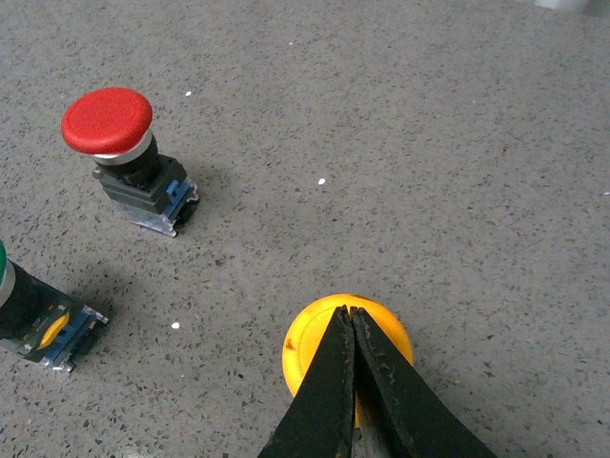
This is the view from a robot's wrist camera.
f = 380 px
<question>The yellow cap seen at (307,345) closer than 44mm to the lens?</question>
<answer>nope</answer>
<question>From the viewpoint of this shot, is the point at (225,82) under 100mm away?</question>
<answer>nope</answer>
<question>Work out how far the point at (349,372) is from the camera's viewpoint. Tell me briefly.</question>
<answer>Estimated at 73mm.</answer>
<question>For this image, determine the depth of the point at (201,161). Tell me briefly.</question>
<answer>It's about 239mm away.</answer>
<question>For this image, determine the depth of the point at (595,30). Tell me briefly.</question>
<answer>About 303mm from the camera.</answer>
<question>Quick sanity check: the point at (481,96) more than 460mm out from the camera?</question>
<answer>nope</answer>
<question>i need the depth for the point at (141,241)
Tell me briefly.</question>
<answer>That's 209mm.</answer>
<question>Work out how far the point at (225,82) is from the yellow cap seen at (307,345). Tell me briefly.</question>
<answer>231mm or so.</answer>
